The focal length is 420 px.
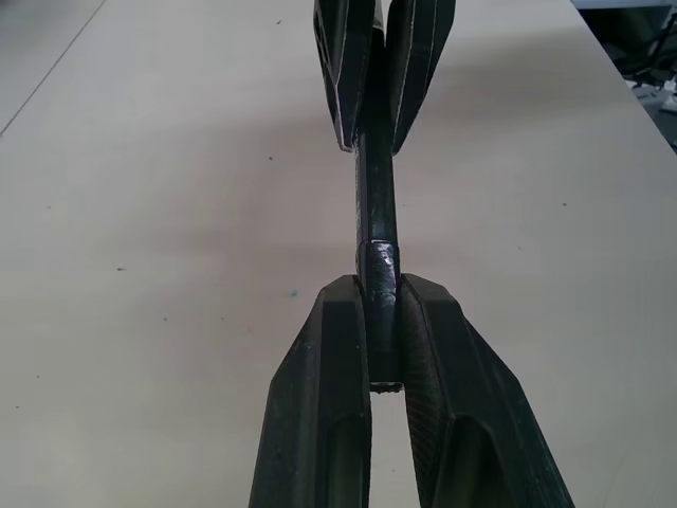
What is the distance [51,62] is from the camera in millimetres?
314

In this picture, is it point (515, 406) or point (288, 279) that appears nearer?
point (515, 406)

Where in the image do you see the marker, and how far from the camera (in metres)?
(377, 195), 0.102 metres

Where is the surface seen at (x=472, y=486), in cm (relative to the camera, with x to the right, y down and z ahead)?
(2.0, 3.4, 6.1)

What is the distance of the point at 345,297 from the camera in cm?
8.1

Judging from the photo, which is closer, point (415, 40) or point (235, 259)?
point (415, 40)

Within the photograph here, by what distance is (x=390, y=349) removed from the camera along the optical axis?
8.6 cm

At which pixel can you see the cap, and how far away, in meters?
[379, 276], 0.092 meters

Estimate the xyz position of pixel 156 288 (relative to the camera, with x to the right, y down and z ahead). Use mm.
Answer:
(-77, 14, 177)

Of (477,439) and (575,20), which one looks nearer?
(477,439)

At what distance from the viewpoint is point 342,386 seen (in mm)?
62

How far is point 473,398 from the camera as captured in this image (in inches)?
2.40

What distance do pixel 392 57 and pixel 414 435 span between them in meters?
0.091

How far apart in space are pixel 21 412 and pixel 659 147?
0.306m

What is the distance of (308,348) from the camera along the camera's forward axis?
0.071m

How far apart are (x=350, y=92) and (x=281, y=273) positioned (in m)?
0.090

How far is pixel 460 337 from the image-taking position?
0.070 metres

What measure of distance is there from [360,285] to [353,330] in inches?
0.87

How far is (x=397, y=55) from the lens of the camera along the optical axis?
0.350ft
